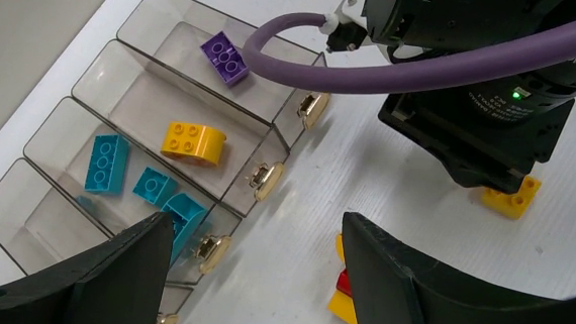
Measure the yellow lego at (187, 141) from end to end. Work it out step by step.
True size ~ 5.8 cm
Endpoints: (164, 136), (223, 149)
Size in the image = sqrt((223 - 164)**2 + (149 - 136)**2) = 60 px
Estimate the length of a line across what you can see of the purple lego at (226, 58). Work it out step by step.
True size ~ 2.9 cm
Endpoints: (214, 67), (237, 51)
Size in the image = sqrt((237 - 214)**2 + (67 - 51)**2) = 28 px
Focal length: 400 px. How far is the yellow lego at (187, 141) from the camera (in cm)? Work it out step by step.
Depth = focal length * true size / size in the image = 400 * 5.8 / 60 = 38.7 cm
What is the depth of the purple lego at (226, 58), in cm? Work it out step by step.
Depth = focal length * true size / size in the image = 400 * 2.9 / 28 = 41.4 cm
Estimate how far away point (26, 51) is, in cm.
49.2
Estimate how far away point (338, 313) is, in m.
0.303
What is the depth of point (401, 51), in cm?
16.7
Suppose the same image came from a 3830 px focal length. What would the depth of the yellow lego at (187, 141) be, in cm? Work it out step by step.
Depth = focal length * true size / size in the image = 3830 * 5.8 / 60 = 370.2 cm
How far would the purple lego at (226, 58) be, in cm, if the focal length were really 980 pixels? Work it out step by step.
Depth = focal length * true size / size in the image = 980 * 2.9 / 28 = 101.5 cm
